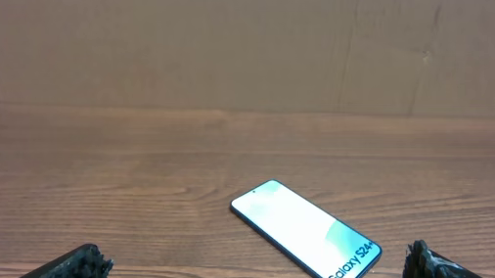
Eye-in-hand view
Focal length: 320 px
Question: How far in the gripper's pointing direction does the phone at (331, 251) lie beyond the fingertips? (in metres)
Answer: around 0.16 m

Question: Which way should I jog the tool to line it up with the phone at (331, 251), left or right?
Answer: right

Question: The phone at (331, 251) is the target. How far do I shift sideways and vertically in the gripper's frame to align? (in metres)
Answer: right: 0.07 m, down: 0.15 m

